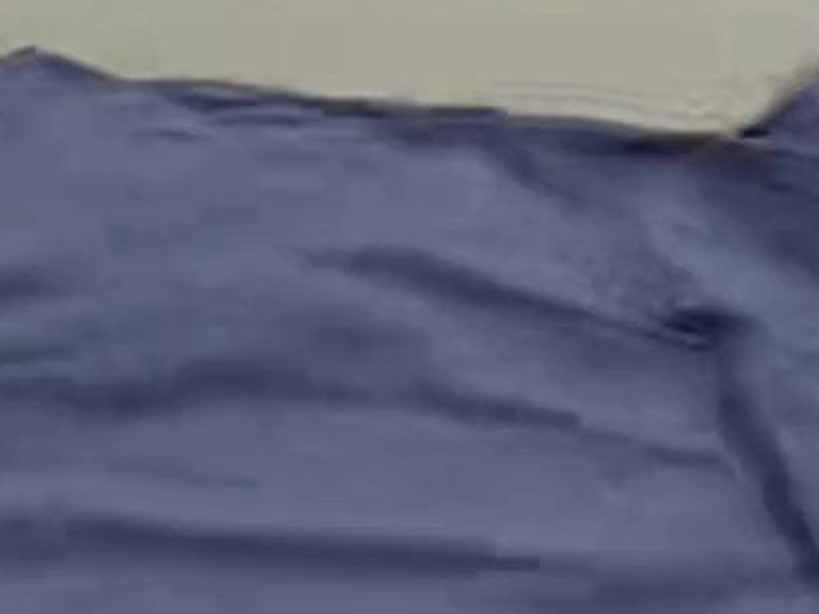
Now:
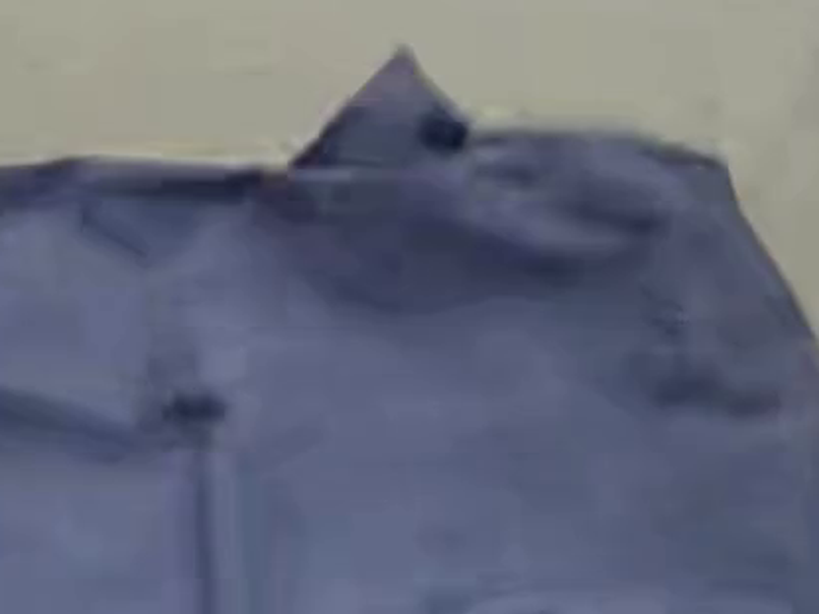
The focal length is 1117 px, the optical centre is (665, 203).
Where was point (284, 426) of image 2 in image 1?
[799, 347]
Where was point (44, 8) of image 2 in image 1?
out of view
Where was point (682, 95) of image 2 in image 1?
out of view
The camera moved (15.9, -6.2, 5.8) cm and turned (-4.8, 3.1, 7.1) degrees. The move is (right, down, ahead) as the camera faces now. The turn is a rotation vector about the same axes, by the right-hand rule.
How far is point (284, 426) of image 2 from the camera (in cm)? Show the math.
Match in image 1: (799, 347)
Lens distortion: too large to triangulate
Depth ≈ 35.7 cm
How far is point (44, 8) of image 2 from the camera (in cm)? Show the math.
Match in image 1: out of view, so can't triangulate
Depth ≈ 72.0 cm
